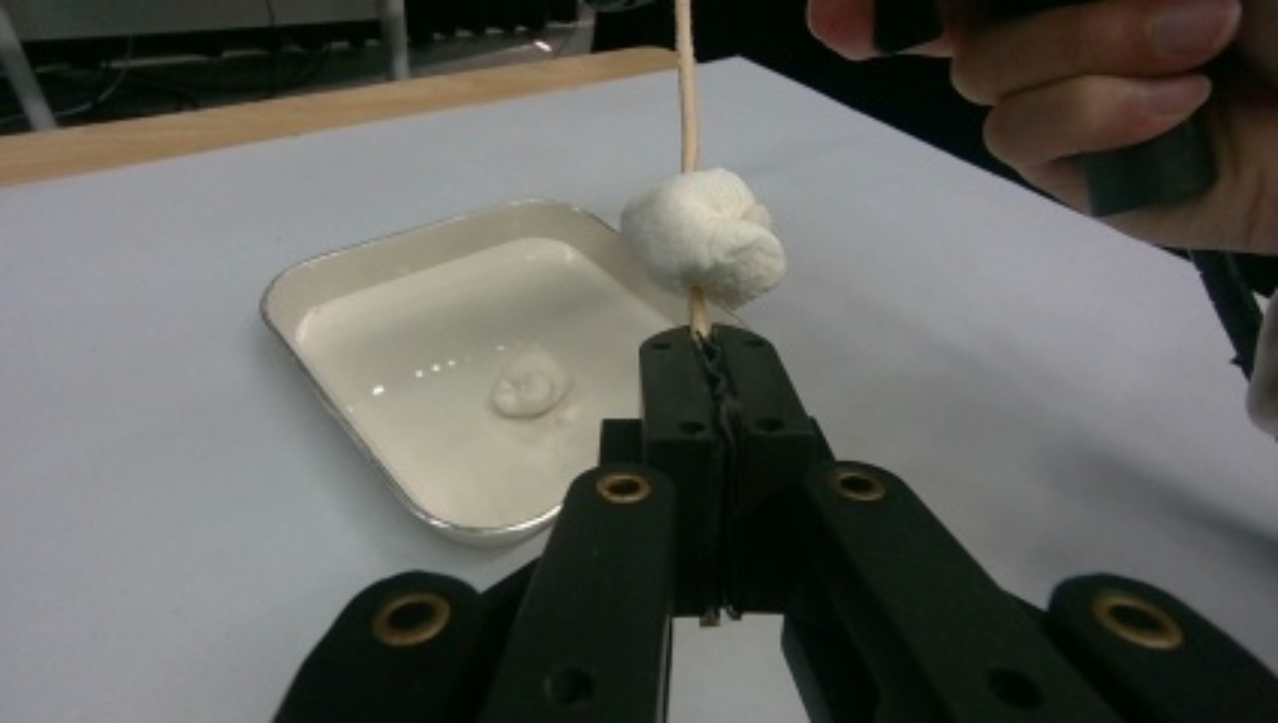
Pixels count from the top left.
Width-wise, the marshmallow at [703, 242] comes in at 26 mm.
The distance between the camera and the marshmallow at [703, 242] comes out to 116 mm.
